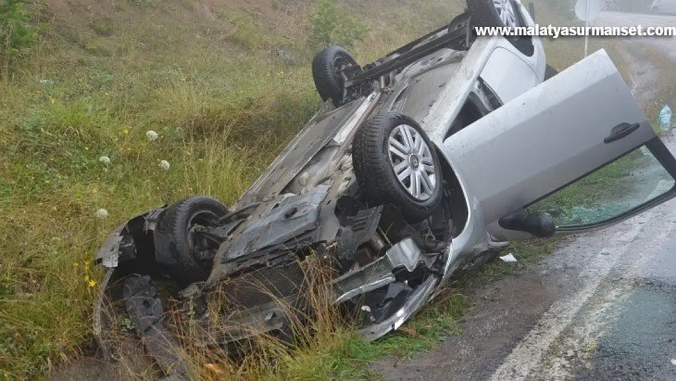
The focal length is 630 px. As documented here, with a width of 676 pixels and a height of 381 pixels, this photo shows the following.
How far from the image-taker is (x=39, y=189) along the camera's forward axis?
509cm

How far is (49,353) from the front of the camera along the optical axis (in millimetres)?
3814

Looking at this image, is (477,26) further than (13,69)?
No

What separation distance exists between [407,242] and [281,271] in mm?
798

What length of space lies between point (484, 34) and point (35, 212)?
4.00 meters

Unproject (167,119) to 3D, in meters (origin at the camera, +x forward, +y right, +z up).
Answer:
(6.62, -1.80, 0.74)

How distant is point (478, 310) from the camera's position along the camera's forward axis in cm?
406

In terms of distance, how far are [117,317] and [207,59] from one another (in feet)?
18.4

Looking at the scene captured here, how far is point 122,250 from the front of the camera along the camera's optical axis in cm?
418

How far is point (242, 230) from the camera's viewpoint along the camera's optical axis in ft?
14.3

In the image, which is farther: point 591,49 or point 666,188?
point 591,49

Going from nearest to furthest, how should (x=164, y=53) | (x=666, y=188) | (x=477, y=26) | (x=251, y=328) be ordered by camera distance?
(x=251, y=328) < (x=666, y=188) < (x=477, y=26) < (x=164, y=53)

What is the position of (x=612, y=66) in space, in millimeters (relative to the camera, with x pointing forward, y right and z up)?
(4082, 1783, 807)

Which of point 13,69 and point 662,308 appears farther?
point 13,69

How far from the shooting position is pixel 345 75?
6430 mm

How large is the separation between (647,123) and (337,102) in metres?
3.08

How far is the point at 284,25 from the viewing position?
11.9 meters

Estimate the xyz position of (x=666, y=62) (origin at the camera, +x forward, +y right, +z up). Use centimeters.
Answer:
(1572, 822, 320)

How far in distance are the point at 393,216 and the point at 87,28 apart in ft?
21.8

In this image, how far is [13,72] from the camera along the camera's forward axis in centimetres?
677

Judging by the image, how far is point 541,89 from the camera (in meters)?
4.17

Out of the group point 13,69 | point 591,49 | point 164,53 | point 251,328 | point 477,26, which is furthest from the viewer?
point 591,49

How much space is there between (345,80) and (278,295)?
300 centimetres
